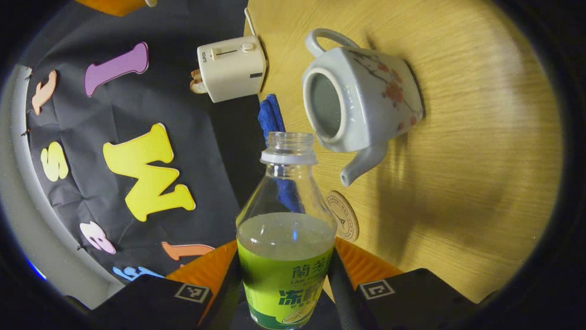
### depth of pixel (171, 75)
Depth: 18.1 inches.

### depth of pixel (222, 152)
Depth: 21.5 inches.

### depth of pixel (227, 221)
Depth: 23.0 inches.

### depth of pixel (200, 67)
Depth: 12.1 inches.

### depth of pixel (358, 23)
Depth: 4.4 inches.

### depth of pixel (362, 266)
Depth: 3.6 inches.

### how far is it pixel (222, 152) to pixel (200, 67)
11.9 inches

